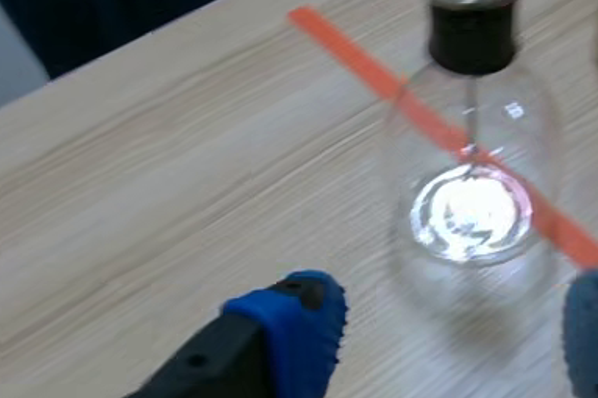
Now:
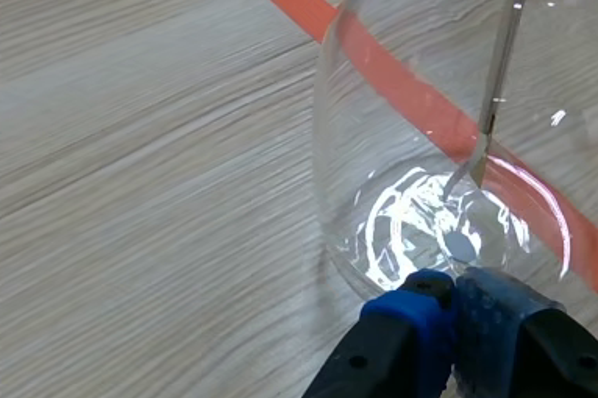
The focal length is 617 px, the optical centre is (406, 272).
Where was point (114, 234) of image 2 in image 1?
[278, 223]
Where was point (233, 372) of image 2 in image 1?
[347, 290]
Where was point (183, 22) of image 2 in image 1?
[302, 94]
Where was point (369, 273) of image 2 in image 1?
[420, 235]
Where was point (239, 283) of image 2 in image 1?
[347, 245]
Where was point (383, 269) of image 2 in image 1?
[423, 232]
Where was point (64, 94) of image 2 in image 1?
[240, 145]
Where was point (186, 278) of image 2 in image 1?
[319, 244]
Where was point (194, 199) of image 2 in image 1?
[319, 201]
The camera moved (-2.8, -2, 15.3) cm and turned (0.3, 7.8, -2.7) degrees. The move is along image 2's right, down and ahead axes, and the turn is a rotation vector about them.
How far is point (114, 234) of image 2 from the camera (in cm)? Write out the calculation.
In image 1: (278, 223)
Lens distortion: small
Without the rotation = (278, 223) rotated by (-0.3, -7.8, 2.7) degrees = (190, 216)
Disparity in x = 190 - 114 = 76 px
Pixels from centre = 190 - 406 = -216 px
Depth = (focal length × move right - pixels from centre × move ahead) / disparity = (617 × (-2.8) - (-216) × 15.3) / 76 = (-1727.6 - (-3304.8)) / 76 = 1577.2 / 76 = 20.8 cm
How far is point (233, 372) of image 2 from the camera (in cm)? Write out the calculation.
In image 1: (347, 290)
Lens distortion: small
Without the rotation = (347, 290) rotated by (-0.3, -7.8, 2.7) degrees = (260, 289)
Disparity in y = 289 - 372 = -83 px
Pixels from centre = 289 - 272 = 17 px
Depth = (focal length × move down - pixels from centre × move ahead) / disparity = (617 × (-2) - 17 × 15.3) / (-83) = (-1234 - 260.1) / (-83) = -1494.1 / (-83) = 18.0 cm
